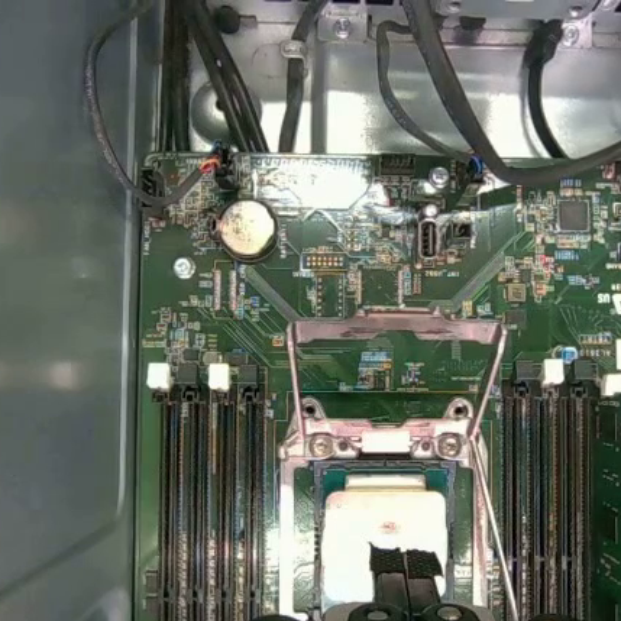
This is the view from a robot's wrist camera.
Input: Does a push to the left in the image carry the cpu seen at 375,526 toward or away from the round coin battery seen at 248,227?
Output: toward
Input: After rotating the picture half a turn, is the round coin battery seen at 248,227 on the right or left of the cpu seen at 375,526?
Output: right
